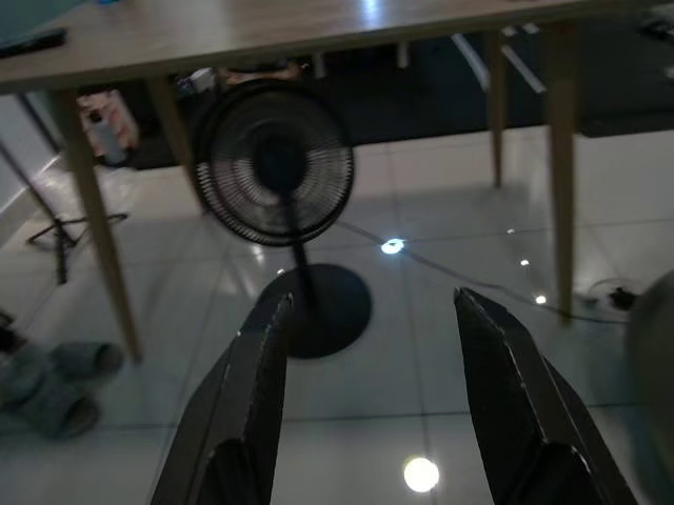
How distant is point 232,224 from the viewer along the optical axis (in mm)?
864

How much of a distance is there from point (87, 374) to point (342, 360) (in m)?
0.619

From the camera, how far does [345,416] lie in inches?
35.82

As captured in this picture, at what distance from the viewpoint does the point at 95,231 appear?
2.856 feet

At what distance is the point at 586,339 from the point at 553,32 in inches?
25.50

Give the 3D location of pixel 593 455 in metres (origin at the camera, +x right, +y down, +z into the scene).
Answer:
(0.037, 0.031, 0.065)

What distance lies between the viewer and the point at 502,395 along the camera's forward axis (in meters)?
0.080

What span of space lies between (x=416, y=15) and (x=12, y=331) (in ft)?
3.752

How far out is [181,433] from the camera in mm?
71

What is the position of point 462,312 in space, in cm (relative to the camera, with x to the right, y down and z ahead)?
(2.9, 1.6, 10.8)

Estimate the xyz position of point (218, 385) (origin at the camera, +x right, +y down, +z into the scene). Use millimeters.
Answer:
(-23, 24, 77)

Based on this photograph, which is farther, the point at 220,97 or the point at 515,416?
the point at 220,97

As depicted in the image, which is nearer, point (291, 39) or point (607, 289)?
point (291, 39)

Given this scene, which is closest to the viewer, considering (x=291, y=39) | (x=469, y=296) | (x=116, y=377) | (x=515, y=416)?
(x=515, y=416)

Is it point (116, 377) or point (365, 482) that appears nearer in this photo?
point (365, 482)

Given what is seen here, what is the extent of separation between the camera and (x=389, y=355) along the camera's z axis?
1.016 meters

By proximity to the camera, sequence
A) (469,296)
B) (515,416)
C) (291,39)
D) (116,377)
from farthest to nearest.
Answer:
(116,377), (291,39), (469,296), (515,416)

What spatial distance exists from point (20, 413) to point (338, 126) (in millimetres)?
948

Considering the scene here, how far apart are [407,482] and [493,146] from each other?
3.522ft

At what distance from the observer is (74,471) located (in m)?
0.888

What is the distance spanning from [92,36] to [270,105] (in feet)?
1.147

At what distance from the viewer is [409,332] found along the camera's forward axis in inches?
41.58

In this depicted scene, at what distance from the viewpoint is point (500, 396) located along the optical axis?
0.266ft
